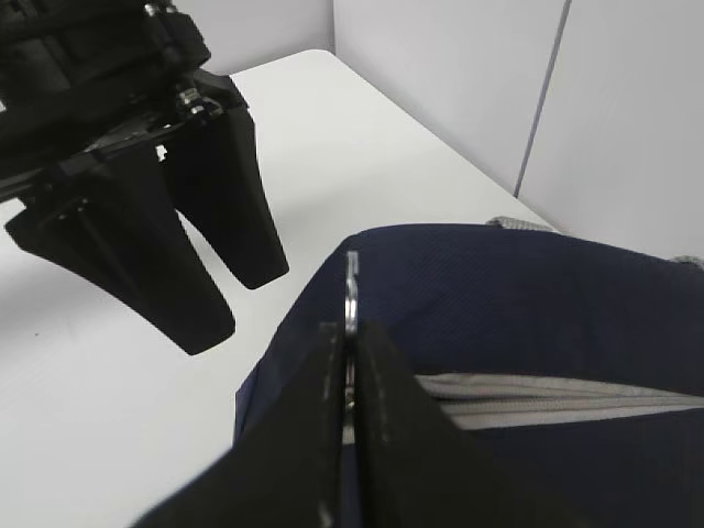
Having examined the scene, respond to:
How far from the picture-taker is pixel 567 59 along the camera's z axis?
0.447 m

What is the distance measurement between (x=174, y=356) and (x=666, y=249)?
407mm

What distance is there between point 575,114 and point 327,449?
1.492 feet

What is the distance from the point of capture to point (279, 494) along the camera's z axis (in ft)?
0.199

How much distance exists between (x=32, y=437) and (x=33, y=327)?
0.365 ft

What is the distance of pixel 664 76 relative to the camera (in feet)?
1.241

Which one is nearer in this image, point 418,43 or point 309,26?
point 418,43

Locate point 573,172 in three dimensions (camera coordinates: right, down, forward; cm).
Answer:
(19.7, -6.5, 48.9)

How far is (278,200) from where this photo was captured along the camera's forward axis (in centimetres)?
58.5

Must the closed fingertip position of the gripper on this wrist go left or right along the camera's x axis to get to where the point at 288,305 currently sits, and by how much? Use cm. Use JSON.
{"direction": "left", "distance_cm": 5.8}

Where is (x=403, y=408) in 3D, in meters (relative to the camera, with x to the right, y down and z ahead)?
(0.007, 0.025, 0.082)

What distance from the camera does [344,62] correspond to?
83.0 cm

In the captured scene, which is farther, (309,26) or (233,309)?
(309,26)

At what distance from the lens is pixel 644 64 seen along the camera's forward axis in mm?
389

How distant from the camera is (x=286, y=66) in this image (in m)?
0.791

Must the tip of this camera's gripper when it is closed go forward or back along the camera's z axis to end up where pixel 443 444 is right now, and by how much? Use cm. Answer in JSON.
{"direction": "back", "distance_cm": 4.9}

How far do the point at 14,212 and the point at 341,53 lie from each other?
0.495 metres

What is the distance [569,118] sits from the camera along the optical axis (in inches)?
18.44

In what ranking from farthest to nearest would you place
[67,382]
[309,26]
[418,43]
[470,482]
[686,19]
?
[309,26]
[418,43]
[67,382]
[686,19]
[470,482]

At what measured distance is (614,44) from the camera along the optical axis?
15.89 inches

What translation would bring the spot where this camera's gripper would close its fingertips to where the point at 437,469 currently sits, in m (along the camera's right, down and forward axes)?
(0.011, 0.002, -0.055)

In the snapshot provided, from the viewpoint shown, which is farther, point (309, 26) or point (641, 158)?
point (309, 26)

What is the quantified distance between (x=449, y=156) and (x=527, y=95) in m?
0.133

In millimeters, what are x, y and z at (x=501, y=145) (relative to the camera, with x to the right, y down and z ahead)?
(153, -102, 564)

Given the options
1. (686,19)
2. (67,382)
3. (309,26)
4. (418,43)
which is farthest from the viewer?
(309,26)

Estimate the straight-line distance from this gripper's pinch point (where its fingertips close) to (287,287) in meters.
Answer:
0.383

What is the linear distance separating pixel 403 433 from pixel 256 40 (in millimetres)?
777
